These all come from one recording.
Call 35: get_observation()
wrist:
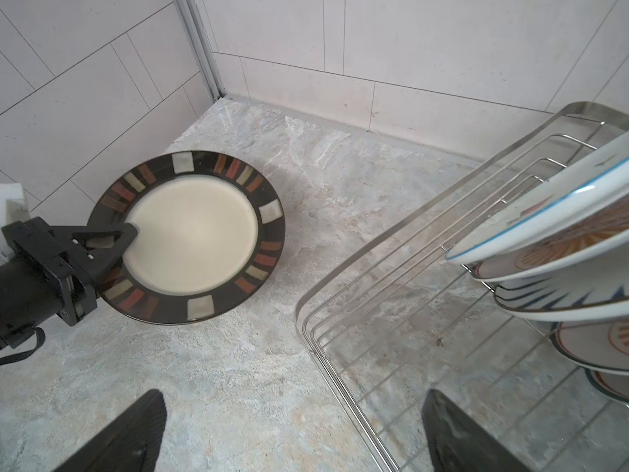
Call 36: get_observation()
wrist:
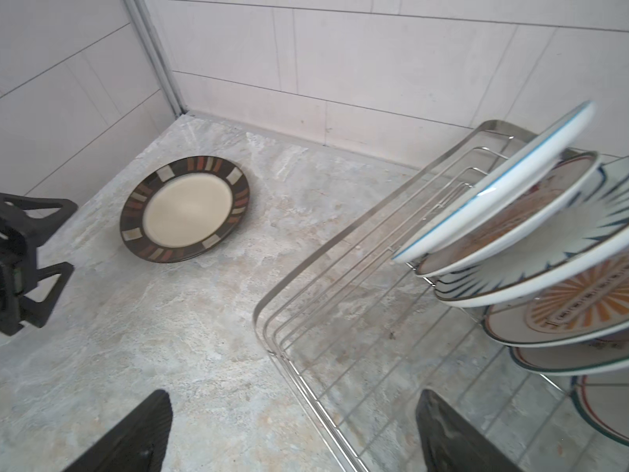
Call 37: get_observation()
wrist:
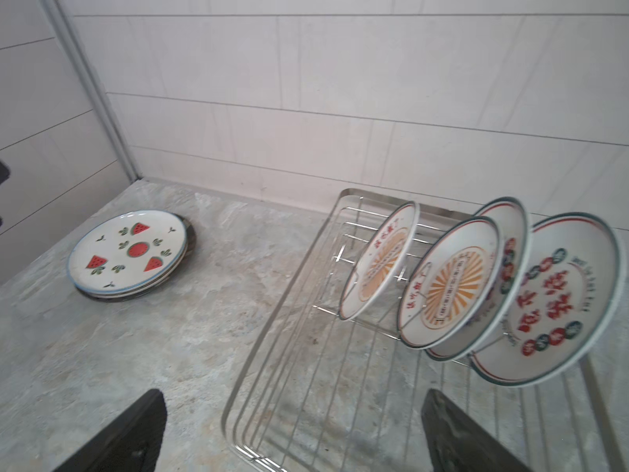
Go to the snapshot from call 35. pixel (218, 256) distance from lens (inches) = 12.0
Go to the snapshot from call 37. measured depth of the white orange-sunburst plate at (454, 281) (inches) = 14.0
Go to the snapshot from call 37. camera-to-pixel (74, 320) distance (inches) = 15.6
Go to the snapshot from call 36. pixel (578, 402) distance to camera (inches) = 10.5
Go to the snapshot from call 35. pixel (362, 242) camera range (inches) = 15.4
